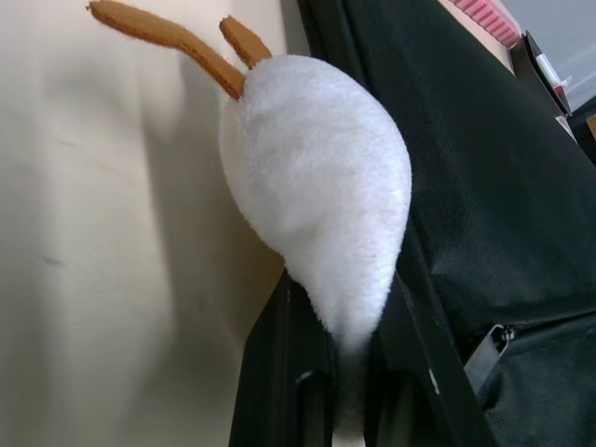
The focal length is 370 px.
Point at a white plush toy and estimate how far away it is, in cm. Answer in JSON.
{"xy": [315, 160], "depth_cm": 6.6}
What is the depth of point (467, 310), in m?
0.10
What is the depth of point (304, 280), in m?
0.07
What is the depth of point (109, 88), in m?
0.11
